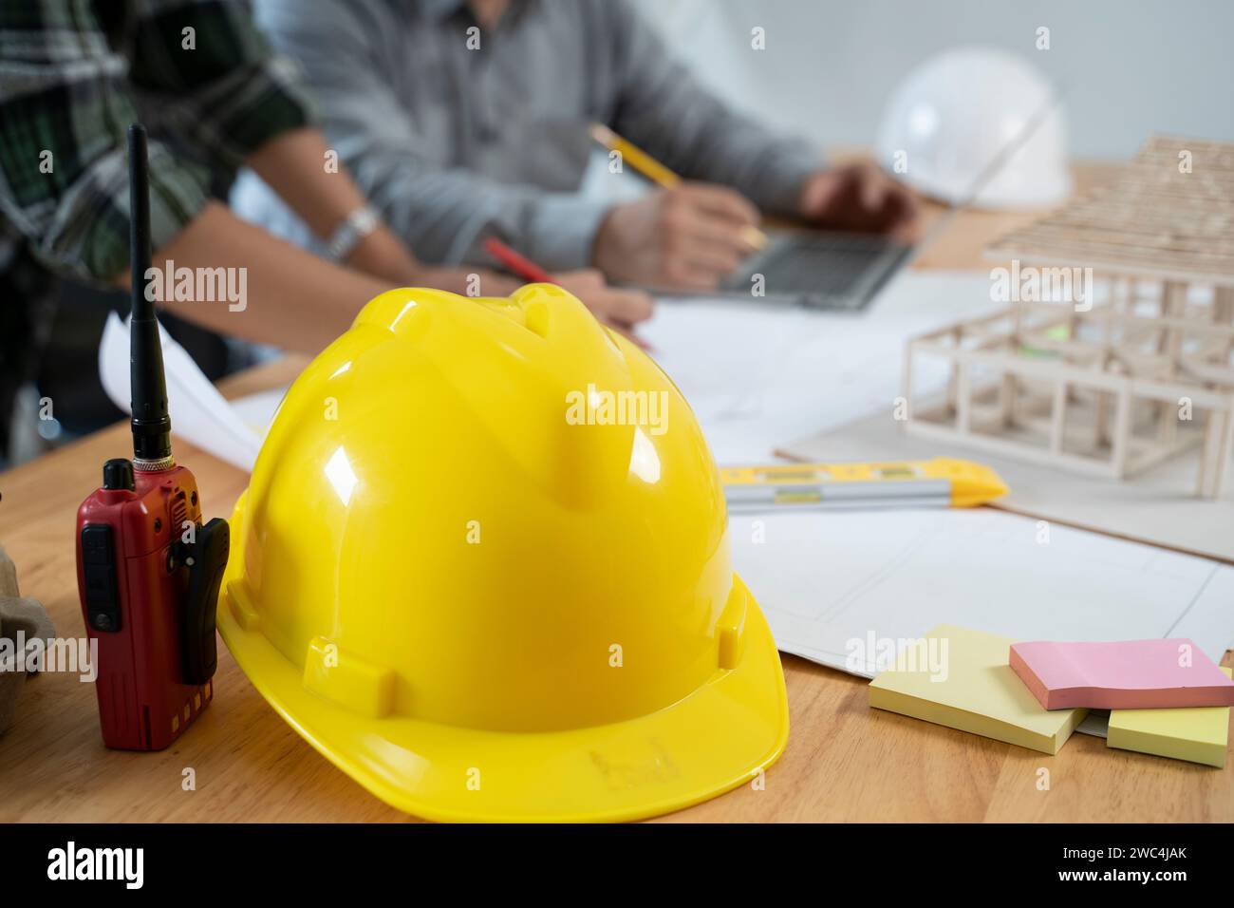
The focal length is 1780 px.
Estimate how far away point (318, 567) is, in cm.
82.9
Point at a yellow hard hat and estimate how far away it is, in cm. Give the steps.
Location: (500, 571)
Opposite edges: (308, 368), (717, 793)
Apparent size = sqrt((717 - 308)**2 + (793 - 368)**2) = 590 px
True size ~ 27.2 cm
Distance = focal length * true size / apparent size = 1780 * 27.2 / 590 = 82.1 cm
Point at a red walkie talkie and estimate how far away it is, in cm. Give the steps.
Location: (151, 543)
Opposite edges: (136, 123), (151, 747)
Apparent size = sqrt((151 - 136)**2 + (747 - 123)**2) = 624 px
True size ~ 28.9 cm
Distance = focal length * true size / apparent size = 1780 * 28.9 / 624 = 82.4 cm
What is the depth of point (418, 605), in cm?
81.1
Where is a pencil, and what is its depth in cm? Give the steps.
Location: (655, 171)
Opposite edges: (591, 126), (765, 245)
Apparent size = sqrt((765 - 591)**2 + (245 - 126)**2) = 211 px
True size ~ 18.0 cm
Distance = focal length * true size / apparent size = 1780 * 18.0 / 211 = 151.8 cm
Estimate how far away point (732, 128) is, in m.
1.72
